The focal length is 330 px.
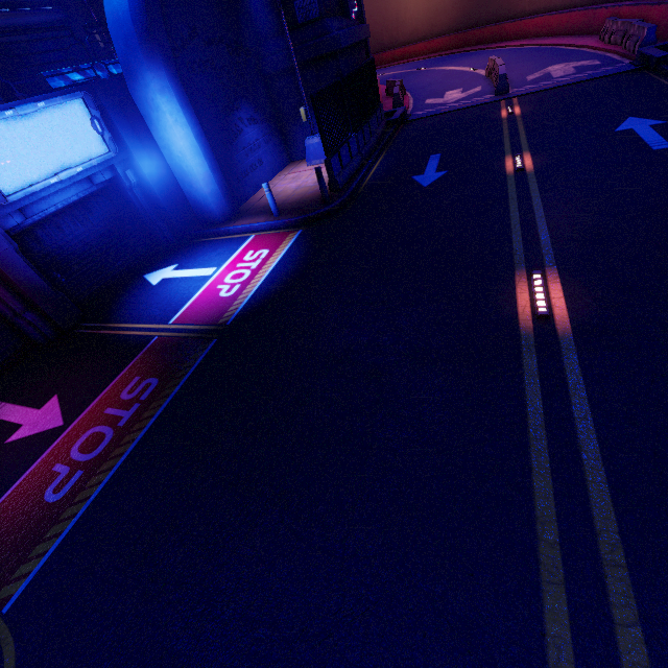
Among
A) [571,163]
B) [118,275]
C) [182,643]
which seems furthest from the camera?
[118,275]

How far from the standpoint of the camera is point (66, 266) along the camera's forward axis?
9797 mm

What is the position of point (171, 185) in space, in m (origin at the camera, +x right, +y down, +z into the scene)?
(-5.99, -5.49, 12.33)

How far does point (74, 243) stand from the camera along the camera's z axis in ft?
32.8

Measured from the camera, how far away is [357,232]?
9062mm

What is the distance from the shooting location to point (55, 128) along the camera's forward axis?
8539 mm

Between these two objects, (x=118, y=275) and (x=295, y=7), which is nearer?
(x=118, y=275)

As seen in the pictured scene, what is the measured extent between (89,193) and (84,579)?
10538 mm

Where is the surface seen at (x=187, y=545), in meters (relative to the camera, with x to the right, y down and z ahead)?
(-1.75, 2.52, 3.99)

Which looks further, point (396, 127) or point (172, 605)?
point (396, 127)

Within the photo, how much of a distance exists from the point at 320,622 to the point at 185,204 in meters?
13.7

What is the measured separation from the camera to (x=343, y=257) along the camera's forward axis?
27.0ft

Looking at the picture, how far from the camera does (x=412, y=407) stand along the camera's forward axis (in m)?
4.57

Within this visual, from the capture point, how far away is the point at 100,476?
16.8 ft

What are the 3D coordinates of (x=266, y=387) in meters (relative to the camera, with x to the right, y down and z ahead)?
(-1.13, 0.90, 5.59)

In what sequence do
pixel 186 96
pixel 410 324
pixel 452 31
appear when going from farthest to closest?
1. pixel 452 31
2. pixel 186 96
3. pixel 410 324

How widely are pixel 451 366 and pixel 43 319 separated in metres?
10.2

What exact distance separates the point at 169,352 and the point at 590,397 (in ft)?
24.0

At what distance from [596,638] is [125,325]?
388 inches

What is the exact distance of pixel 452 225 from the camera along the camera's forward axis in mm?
7969

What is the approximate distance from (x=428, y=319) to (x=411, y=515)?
126 inches

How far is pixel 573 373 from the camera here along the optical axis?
14.2ft

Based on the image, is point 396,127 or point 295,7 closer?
point 295,7
